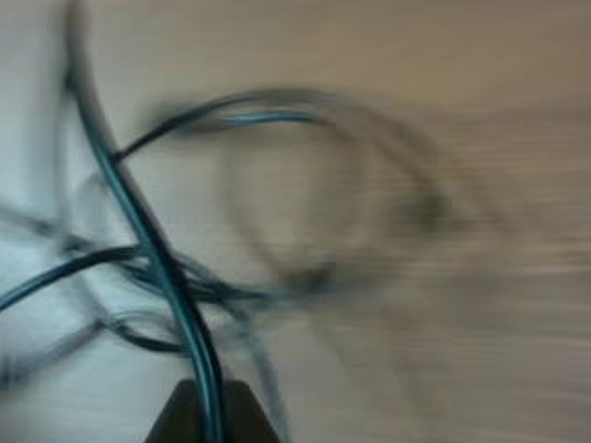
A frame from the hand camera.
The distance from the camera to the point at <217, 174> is 23.8 centimeters.
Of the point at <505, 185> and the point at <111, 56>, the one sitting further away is the point at <111, 56>.
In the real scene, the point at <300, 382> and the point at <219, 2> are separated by 16.4 centimeters, point to point.
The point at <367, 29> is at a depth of 23.7 centimeters.
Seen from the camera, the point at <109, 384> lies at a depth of 23.0 centimeters.
